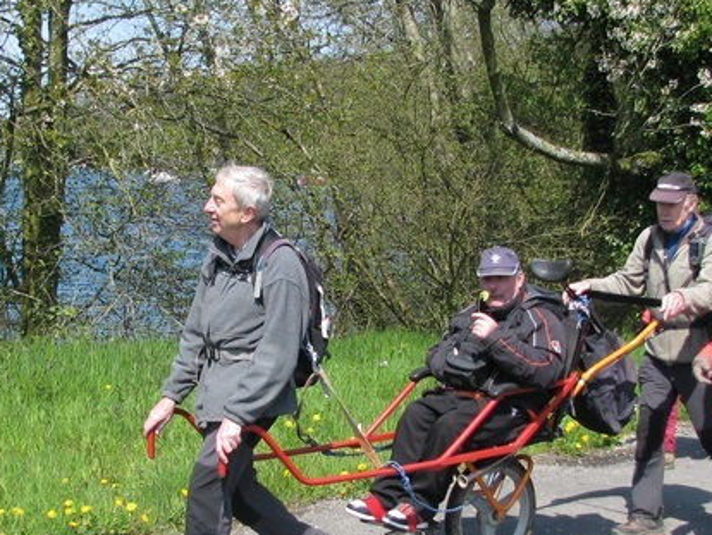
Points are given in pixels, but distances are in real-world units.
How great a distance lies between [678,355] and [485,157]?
687 centimetres

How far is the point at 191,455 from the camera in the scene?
7225 mm

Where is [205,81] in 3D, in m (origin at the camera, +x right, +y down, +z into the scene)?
(-1.52, -1.87, 12.46)

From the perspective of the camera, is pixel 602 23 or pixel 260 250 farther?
pixel 602 23

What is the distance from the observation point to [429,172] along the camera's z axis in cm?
1266

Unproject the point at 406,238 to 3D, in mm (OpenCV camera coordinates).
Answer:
(518, -299, 12735)

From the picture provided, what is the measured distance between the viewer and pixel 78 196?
1194 centimetres

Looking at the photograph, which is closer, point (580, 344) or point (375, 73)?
point (580, 344)

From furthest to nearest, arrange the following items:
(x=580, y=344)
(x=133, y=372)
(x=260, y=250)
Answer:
(x=133, y=372) → (x=580, y=344) → (x=260, y=250)

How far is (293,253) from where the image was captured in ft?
16.5

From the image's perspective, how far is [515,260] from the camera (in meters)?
5.78

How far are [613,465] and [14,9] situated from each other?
7.90 metres

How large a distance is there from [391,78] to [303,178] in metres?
1.52

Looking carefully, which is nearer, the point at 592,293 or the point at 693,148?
the point at 592,293

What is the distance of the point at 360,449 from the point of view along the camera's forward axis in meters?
5.80

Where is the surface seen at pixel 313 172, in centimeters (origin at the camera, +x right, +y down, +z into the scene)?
(-42, -93, 1225)

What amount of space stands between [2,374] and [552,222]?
22.8 feet

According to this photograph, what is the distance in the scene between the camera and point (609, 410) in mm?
5997

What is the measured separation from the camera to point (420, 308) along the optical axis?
13.3 m

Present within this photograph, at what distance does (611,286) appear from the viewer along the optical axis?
6.55 m

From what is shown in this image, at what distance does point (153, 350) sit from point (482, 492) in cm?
459

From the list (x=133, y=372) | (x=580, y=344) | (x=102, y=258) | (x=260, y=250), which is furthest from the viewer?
(x=102, y=258)

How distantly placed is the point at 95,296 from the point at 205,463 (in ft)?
24.1
